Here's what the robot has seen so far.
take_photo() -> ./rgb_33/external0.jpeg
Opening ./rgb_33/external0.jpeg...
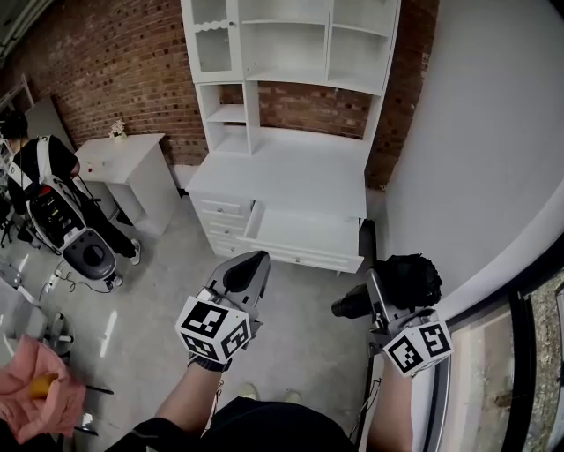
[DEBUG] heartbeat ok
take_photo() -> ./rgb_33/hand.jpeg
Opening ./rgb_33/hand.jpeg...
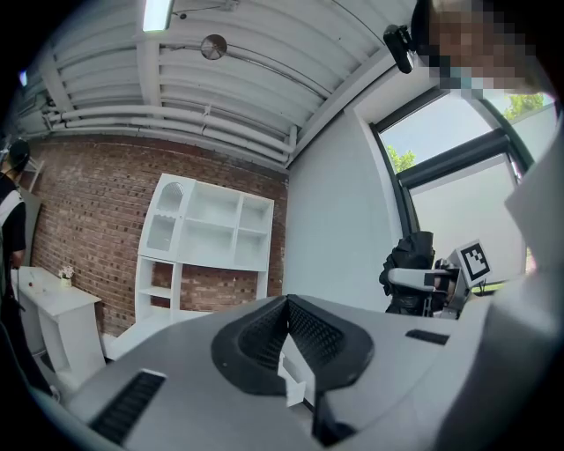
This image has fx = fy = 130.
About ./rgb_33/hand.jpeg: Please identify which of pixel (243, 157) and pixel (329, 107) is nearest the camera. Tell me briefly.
Between pixel (243, 157) and pixel (329, 107), the one more in the foreground is pixel (329, 107).
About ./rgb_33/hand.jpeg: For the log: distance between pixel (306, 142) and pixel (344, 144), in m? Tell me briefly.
The 3D distance between pixel (306, 142) and pixel (344, 144) comes to 0.61 meters.
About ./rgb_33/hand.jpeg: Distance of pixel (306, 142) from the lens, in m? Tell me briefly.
Along the camera's viewing axis, pixel (306, 142) is 1.41 meters out.
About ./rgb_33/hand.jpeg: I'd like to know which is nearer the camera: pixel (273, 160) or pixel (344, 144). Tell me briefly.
Of pixel (273, 160) and pixel (344, 144), the lower depth value goes to pixel (344, 144).
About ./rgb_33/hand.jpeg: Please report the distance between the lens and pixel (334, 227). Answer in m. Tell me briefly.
From where the picture was taken, pixel (334, 227) is about 0.94 meters away.
